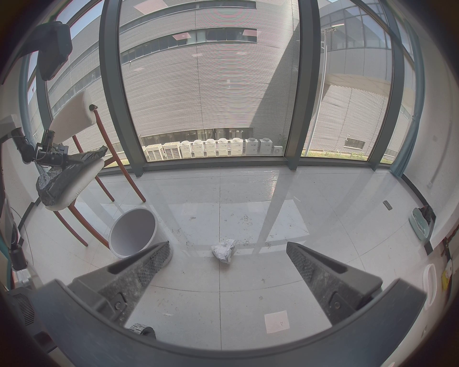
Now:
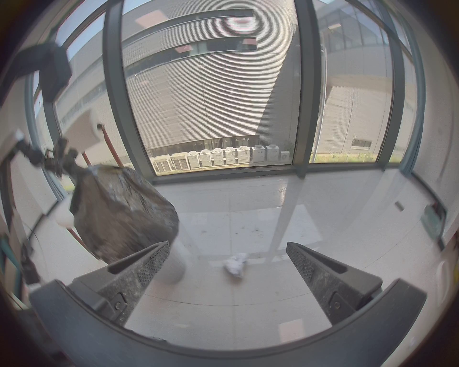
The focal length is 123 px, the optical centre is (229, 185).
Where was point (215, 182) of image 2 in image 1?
[206, 172]
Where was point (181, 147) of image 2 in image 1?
[174, 136]
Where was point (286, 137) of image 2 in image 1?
[279, 131]
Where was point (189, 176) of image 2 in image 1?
[180, 163]
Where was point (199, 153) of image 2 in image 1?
[191, 143]
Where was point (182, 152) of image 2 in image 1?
[174, 141]
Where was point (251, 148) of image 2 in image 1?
[244, 140]
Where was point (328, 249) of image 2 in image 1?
[316, 241]
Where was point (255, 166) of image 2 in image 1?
[247, 156]
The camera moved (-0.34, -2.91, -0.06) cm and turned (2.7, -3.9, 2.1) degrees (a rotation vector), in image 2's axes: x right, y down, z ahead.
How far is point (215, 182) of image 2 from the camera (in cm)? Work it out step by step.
In image 1: (206, 172)
Lens distortion: small
Without the rotation = (206, 172) rotated by (-2.7, 3.9, -2.1) degrees = (214, 179)
Parallax in y = 179 - 182 = -3 px, too small to triangulate
Depth by eye ≈ 107.5 cm
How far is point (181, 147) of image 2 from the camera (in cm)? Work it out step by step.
In image 1: (174, 136)
Lens distortion: too large to triangulate
Depth by eye ≈ 105.1 cm
